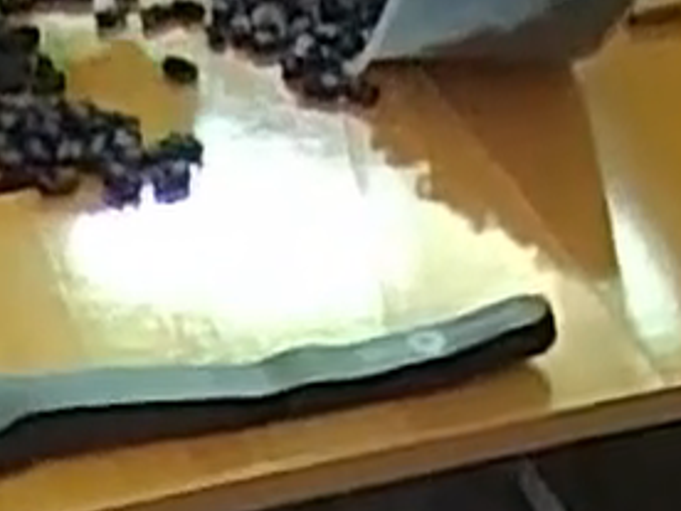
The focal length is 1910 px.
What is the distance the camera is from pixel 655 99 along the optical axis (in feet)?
2.771

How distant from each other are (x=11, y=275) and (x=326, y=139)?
16.6cm

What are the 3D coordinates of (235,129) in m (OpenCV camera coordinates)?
(-0.045, -0.054, 0.820)

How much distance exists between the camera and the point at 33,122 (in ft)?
2.555

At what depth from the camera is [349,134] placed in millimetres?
817

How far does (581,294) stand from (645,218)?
7.2cm

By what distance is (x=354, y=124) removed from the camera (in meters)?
0.817

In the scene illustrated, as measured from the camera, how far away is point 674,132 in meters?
0.850

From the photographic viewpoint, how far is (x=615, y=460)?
1.180 m

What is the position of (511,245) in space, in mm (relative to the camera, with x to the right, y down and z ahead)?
(73, -4, 822)

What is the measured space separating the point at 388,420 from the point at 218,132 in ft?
0.701

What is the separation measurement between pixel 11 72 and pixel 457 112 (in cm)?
19.6

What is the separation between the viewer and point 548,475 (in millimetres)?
1202

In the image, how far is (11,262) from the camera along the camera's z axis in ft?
2.366

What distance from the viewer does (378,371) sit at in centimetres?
65.1

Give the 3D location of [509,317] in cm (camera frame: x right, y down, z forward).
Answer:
(5.7, 2.1, 65.2)
